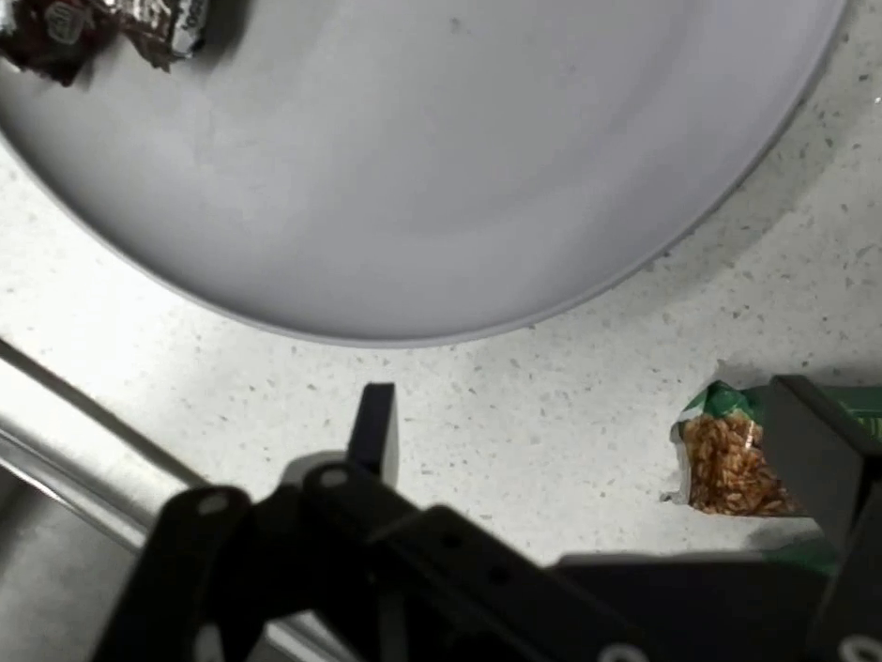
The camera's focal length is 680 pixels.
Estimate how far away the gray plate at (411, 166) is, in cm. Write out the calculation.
Actual span ~ 21.4 cm
Opposite edges: (34, 172), (744, 172)
Apparent span = 744 - 34 = 710 px
Distance from the camera = focal length * actual span / apparent span = 680 * 21.4 / 710 = 20.5 cm
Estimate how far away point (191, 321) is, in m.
0.242
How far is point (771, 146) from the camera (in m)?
0.208
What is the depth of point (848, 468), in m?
0.123
